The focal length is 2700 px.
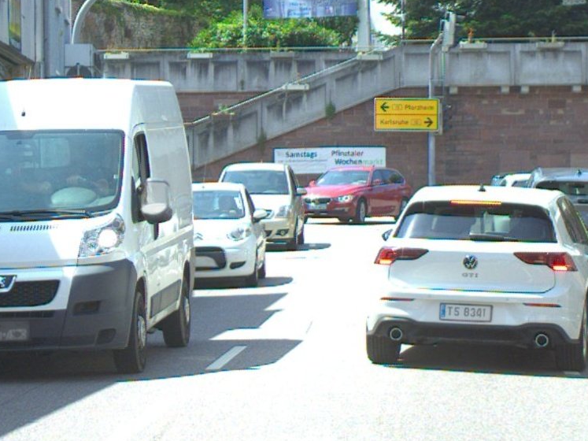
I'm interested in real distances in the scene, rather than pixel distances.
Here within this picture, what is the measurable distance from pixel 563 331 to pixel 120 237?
141 inches

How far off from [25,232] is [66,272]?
1.79 ft

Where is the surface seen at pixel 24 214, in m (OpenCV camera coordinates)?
(-2.20, -0.05, 21.90)

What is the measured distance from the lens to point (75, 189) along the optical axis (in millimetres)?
22581

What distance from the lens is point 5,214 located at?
2180 centimetres

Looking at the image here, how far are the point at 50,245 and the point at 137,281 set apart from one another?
0.75m

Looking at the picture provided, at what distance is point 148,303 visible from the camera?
21377 mm

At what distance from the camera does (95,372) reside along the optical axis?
71.4 ft

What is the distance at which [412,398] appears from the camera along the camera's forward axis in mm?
18455

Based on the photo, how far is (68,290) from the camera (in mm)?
21323

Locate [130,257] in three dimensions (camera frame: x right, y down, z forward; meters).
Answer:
(-1.30, 0.30, 21.51)

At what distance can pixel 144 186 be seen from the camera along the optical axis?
2311 cm

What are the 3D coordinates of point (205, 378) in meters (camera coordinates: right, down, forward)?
(-0.69, 1.22, 20.93)

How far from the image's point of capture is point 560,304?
20873 mm

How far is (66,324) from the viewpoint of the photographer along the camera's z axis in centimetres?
2106

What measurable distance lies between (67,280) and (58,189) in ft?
4.46
